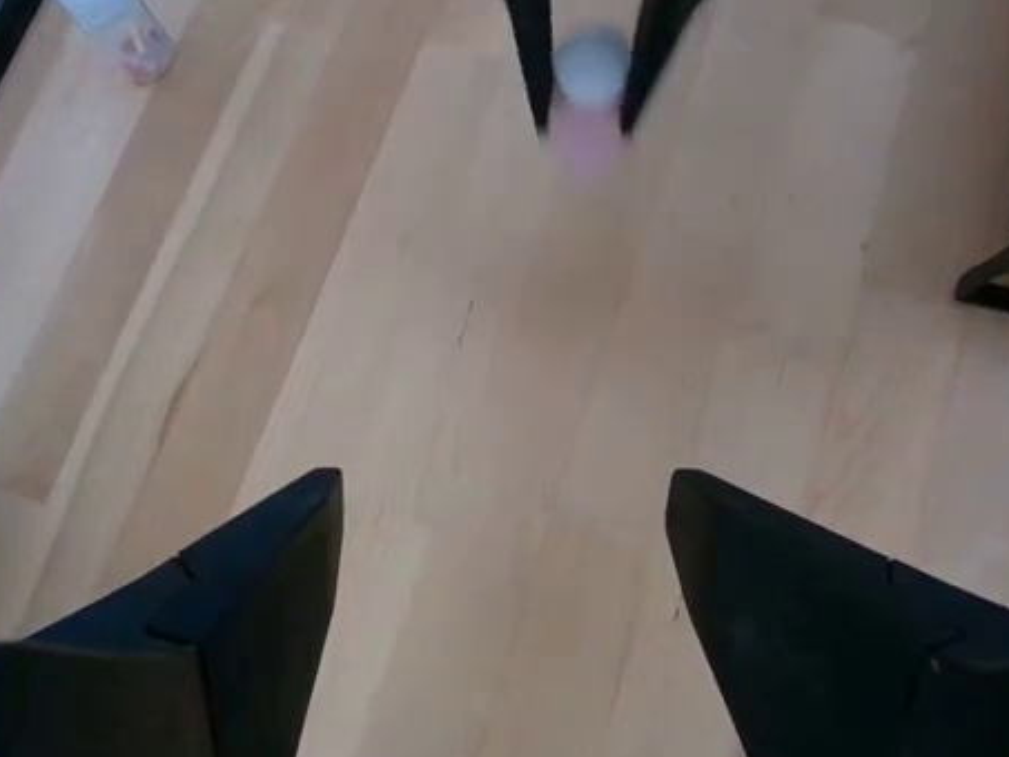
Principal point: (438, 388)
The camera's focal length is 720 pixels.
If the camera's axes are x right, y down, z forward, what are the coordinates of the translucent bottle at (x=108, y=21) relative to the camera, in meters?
-0.170, -0.189, 0.368

